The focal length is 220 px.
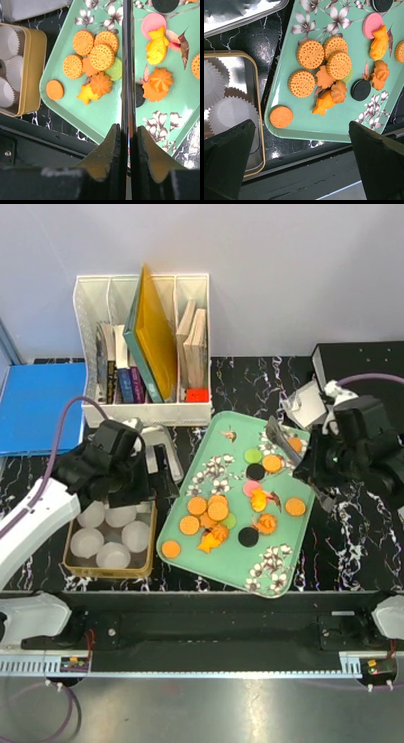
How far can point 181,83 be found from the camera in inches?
14.10

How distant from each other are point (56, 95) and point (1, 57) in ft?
0.491

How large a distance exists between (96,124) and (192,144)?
0.627 ft

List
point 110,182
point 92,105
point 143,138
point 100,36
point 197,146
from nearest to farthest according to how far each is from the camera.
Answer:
point 110,182 → point 143,138 → point 197,146 → point 100,36 → point 92,105

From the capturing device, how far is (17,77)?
19.36 inches

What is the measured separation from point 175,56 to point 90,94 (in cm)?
17.2

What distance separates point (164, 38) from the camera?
0.345 meters

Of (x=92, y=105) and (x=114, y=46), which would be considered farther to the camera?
(x=92, y=105)

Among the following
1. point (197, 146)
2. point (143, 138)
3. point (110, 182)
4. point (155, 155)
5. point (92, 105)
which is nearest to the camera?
point (110, 182)

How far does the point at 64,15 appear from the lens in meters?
0.453

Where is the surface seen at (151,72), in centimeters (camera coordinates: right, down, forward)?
(9.1, -5.0, 38.0)

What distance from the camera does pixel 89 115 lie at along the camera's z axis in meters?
0.454

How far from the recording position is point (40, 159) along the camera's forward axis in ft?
1.753

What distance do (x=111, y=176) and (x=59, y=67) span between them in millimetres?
420

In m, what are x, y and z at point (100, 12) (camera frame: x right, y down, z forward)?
(0.002, -0.164, 0.410)

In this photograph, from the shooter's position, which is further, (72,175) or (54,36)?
(54,36)

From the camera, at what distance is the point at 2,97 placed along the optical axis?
52.5 centimetres

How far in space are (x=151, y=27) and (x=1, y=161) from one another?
49.3 cm

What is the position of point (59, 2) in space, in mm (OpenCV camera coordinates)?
(-81, -196, 452)

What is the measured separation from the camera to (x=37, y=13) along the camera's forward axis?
47.9 centimetres

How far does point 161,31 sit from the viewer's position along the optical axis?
345mm

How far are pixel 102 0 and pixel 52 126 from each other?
285 millimetres

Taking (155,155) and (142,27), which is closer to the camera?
(155,155)
